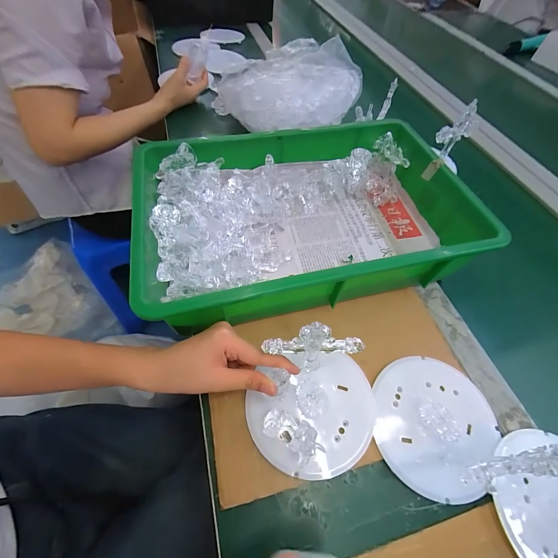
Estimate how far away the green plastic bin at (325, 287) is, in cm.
38.0
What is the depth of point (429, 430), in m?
0.271
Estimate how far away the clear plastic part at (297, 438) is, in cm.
26.5
